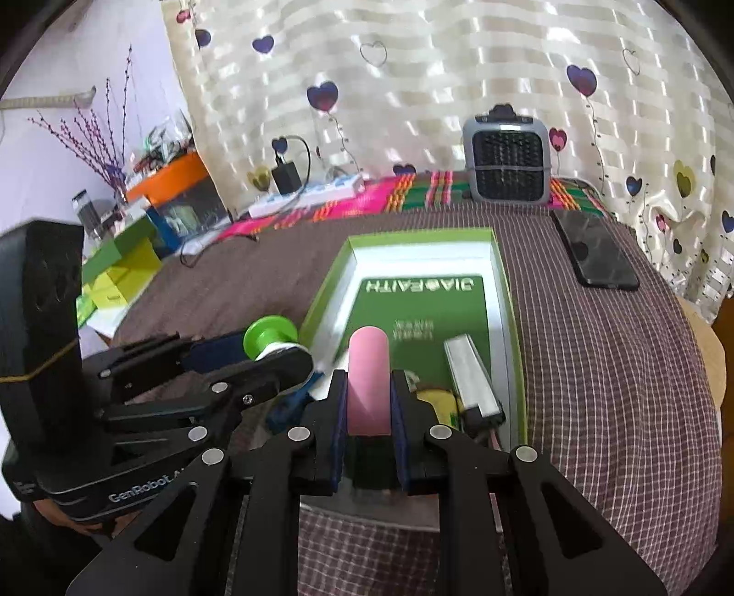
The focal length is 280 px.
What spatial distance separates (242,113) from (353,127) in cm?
28.1

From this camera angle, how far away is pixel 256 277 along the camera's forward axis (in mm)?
359

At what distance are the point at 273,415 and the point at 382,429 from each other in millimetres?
80

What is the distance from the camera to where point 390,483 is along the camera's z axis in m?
0.123

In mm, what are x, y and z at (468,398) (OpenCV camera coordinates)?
(56, 50, 142)

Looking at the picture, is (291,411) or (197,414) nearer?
(197,414)

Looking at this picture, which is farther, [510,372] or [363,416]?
[510,372]

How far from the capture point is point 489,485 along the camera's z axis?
6.2cm

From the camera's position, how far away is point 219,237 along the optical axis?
560 millimetres

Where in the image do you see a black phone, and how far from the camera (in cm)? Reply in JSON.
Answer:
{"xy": [594, 256], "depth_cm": 22.0}

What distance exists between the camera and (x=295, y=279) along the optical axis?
32.7 cm

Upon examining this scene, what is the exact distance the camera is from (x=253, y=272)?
0.372 meters

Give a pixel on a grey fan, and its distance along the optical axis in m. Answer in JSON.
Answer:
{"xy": [504, 160], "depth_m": 0.295}

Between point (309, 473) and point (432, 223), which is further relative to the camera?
point (432, 223)

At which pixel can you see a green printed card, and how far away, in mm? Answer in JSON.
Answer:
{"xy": [422, 307], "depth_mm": 237}

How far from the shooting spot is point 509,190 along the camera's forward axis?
31.7cm

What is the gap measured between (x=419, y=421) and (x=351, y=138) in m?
0.565

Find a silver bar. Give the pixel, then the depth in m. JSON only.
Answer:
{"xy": [469, 372], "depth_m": 0.158}

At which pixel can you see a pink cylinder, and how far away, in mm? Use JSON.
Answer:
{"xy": [368, 366], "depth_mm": 116}

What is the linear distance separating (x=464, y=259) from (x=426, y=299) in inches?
2.66

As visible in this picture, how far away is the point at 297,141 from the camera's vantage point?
543mm

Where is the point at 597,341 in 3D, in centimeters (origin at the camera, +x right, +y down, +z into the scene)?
(18.0, 2.6, 16.2)
